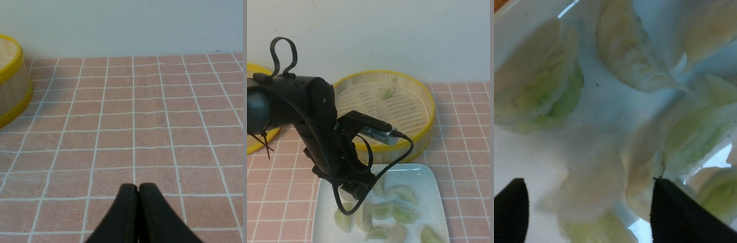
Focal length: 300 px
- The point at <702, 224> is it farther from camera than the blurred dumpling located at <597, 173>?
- nope
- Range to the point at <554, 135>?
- 13.7 centimeters
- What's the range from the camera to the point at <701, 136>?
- 14.0 centimeters
